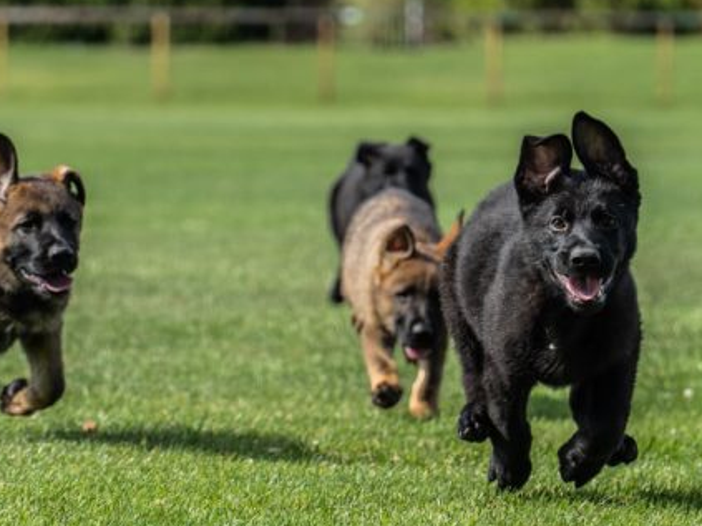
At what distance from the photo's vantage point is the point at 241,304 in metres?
14.4

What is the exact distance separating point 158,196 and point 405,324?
572 inches

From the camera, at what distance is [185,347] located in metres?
12.2

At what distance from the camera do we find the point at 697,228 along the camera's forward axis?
21.4 meters

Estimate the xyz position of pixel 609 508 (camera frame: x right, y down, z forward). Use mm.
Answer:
(894, 849, 7553)

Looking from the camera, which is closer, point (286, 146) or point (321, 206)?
point (321, 206)

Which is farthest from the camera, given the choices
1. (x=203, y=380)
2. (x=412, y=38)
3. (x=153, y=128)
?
(x=412, y=38)

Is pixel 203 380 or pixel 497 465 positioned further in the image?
pixel 203 380

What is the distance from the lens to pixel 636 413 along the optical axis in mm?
10120

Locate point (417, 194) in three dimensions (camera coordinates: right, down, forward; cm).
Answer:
(39, -40, 1275)

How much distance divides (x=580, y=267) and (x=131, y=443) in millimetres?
2484

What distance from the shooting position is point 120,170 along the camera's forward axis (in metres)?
28.9

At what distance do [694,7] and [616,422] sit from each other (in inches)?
2376

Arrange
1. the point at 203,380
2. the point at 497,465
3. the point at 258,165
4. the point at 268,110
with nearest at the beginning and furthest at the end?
the point at 497,465, the point at 203,380, the point at 258,165, the point at 268,110

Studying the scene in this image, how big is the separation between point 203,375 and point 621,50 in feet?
148

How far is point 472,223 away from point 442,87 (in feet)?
144

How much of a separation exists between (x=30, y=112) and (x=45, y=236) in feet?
124

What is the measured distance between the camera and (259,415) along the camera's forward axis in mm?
9772

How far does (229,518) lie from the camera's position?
281 inches

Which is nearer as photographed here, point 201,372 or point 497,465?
point 497,465

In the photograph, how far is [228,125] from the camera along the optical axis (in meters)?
42.2

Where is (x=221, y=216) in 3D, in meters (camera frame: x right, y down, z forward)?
(-1.32, -0.47, 22.02)

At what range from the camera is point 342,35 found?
63.1 metres
